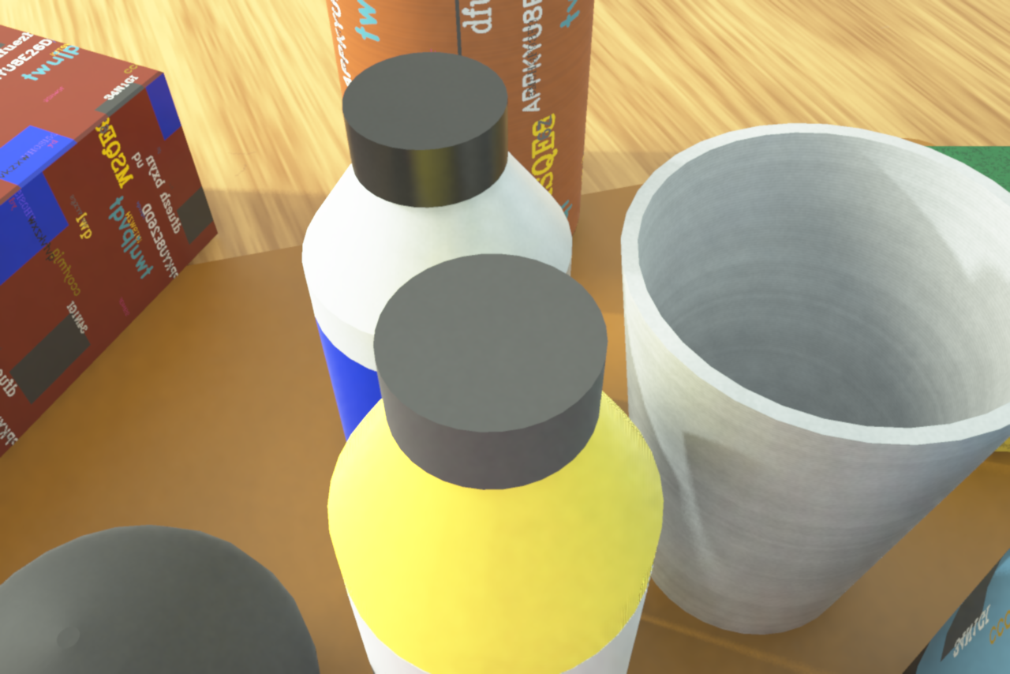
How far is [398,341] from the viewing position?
0.382ft

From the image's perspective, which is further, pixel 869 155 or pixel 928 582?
pixel 928 582

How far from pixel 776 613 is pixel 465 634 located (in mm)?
104

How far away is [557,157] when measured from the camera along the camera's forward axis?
0.266 meters

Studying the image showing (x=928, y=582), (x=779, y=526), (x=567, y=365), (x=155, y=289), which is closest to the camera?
(x=567, y=365)

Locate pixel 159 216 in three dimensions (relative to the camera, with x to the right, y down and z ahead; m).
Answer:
(-0.106, -0.037, 0.281)

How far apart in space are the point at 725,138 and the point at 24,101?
19.2cm

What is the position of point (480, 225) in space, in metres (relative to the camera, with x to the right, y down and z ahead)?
(-0.005, -0.021, 0.170)

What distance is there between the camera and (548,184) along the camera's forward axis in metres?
0.270

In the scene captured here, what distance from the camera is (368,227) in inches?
6.74

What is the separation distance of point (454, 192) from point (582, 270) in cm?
14.0

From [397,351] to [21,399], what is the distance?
184 millimetres

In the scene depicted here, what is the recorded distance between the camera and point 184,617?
6.10 inches

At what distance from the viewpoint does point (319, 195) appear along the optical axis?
0.325 meters

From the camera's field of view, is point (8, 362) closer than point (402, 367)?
No

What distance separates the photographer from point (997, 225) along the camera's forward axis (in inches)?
6.83

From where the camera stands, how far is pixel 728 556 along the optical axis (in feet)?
0.609

